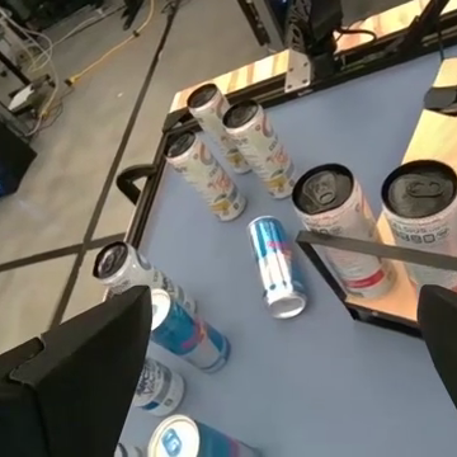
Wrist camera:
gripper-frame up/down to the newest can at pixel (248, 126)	Up by 0.4 cm.
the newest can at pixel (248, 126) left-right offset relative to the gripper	Left by 1.2 cm.
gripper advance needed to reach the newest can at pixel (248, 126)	44.3 cm.
